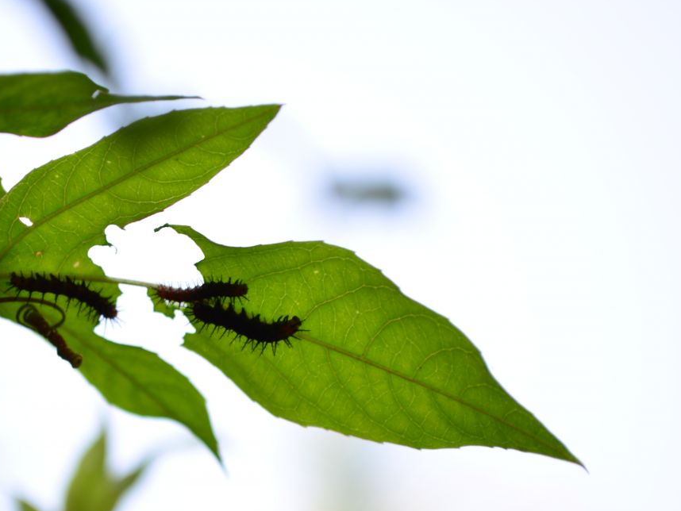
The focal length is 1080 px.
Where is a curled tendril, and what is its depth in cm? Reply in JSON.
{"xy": [17, 301], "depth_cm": 21.0}
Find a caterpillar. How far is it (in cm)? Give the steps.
Position in the image: (245, 324)
Endpoints: (186, 310), (294, 336)
Span in pixels = √((294 - 186)² + (336 - 310)²) = 111 px
True span ≈ 2.1 cm
Distance from the camera = focal length × true span / span in pixels = 1080 × 2.1 / 111 = 20.4 cm
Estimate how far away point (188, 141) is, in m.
0.20
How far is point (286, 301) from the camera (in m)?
0.22
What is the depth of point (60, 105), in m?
0.19
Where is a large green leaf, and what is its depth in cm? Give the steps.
Position in the image: (361, 354)
Endpoints: (178, 229), (575, 461)
Span in pixels = √((575 - 178)² + (461 - 229)²) = 460 px
True span ≈ 9.0 cm
Distance from the camera = focal length × true span / span in pixels = 1080 × 9.0 / 460 = 21.1 cm
